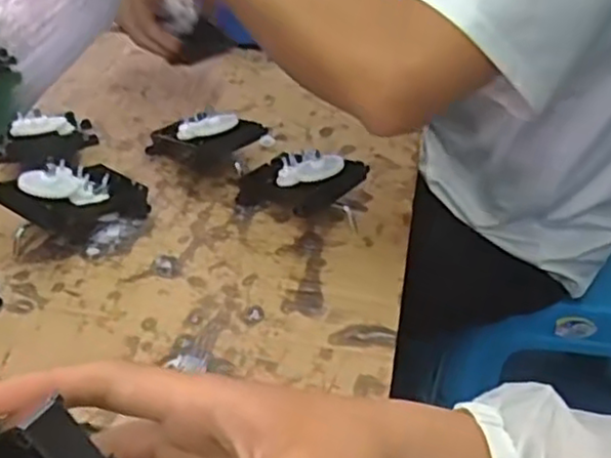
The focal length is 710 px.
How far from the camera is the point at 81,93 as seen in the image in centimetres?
77.9

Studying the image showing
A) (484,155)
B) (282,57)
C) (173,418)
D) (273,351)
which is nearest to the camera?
(173,418)

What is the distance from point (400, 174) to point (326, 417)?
391 mm

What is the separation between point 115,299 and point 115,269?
1.26 inches

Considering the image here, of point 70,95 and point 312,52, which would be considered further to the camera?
point 70,95

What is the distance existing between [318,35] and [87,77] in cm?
38.2

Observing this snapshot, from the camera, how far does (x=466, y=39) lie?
0.475 m

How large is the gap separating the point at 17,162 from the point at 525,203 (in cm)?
49.8

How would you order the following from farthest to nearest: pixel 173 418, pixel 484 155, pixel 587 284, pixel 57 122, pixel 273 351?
pixel 587 284 > pixel 484 155 > pixel 57 122 > pixel 273 351 > pixel 173 418

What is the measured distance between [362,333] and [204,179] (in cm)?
22.9

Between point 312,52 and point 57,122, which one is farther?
point 57,122

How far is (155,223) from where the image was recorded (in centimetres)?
61.1

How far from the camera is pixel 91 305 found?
1.779ft

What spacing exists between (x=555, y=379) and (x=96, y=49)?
1.010 m

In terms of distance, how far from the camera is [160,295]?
21.56 inches

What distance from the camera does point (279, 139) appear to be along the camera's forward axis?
713 millimetres

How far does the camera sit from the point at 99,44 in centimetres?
89.7

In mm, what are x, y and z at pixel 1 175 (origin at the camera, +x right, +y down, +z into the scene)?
(-256, -46, 627)

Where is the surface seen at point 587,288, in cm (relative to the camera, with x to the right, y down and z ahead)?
(35.8, 7.6, 87.5)

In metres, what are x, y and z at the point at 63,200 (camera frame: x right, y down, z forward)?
(-0.188, -0.023, 0.575)

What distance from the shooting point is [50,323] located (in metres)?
0.529

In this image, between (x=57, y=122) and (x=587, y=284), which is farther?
(x=587, y=284)

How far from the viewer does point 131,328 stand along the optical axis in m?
0.526
